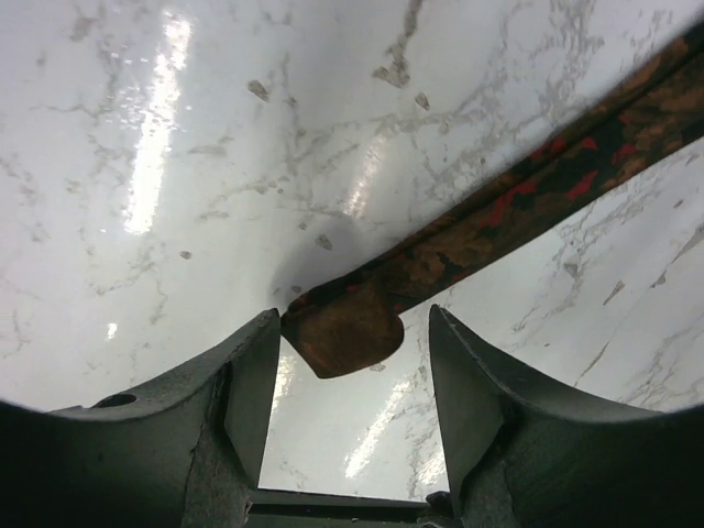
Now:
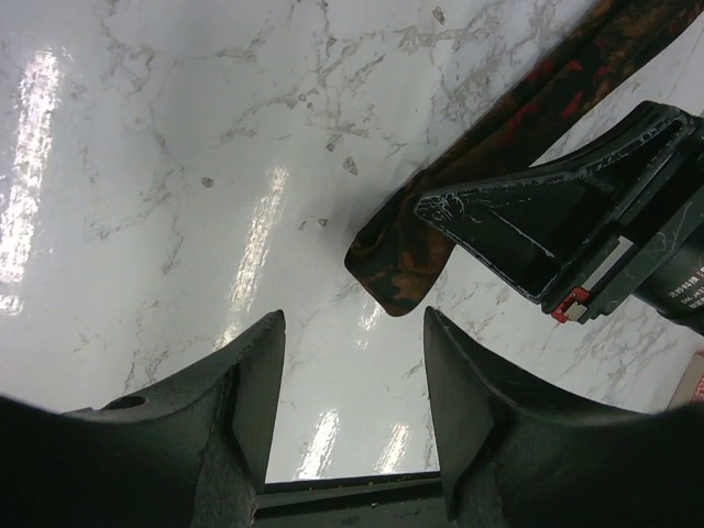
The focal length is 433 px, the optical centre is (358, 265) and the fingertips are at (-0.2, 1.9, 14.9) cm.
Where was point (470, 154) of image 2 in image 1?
[450, 230]
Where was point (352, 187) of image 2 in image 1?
[326, 260]
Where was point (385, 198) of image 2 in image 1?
[356, 268]
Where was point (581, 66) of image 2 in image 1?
[596, 145]
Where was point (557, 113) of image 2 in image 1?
[559, 194]
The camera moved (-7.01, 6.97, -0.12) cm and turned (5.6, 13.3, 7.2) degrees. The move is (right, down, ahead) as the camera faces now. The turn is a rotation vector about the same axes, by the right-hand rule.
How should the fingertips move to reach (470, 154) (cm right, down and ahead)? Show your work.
Match in image 1: (450, 230)
Lens distortion: small
With the camera's turn undone = (450, 230) rotated by (-5.6, -13.3, -7.2) degrees = (346, 268)
Shift in x = 346 − 470 = -124 px
Pixels from centre = 346 − 358 = -12 px
Depth = (focal length × move right − pixels from centre × move ahead) / shift = (433 × (-7.01) − (-12) × (-0.12)) / (-124) = (-3035.33 − 1.44) / (-124) = -3036.77 / (-124) = 24.5 cm
Right of the camera = (x − centre x) × depth / focal length = (470 − 358) × 24.5 / 433 = 6.3 cm
Down from the camera = (y − centre y) × depth / focal length = (154 − 265) × 24.5 / 433 = -6.3 cm
From the fingertips = (right, down, depth) − fingertips = (6.3, -6.3, 24.5) − (-0.2, 1.9, 14.9) = (6.5, -8.2, 9.6) cm
Is that point where the fingertips would close? no
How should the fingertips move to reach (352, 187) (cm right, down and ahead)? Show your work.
Match in image 1: (326, 260)
Lens distortion: small
With the camera's turn undone = (326, 260) rotated by (-5.6, -13.3, -7.2) degrees = (223, 314)
Shift in x = 223 − 352 = -129 px
Pixels from centre = 223 − 358 = -135 px
Depth = (focal length × move right − pixels from centre × move ahead) / shift = (433 × (-7.01) − (-135) × (-0.12)) / (-129) = (-3035.33 − 16.2) / (-129) = -3051.53 / (-129) = 23.7 cm
Right of the camera = (x − centre x) × depth / focal length = (352 − 358) × 23.7 / 433 = -0.3 cm
Down from the camera = (y − centre y) × depth / focal length = (187 − 265) × 23.7 / 433 = -4.3 cm
From the fingertips = (right, down, depth) − fingertips = (-0.3, -4.3, 23.7) − (-0.2, 1.9, 14.9) = (-0.1, -6.2, 8.8) cm
Is that point where the fingertips would close? no
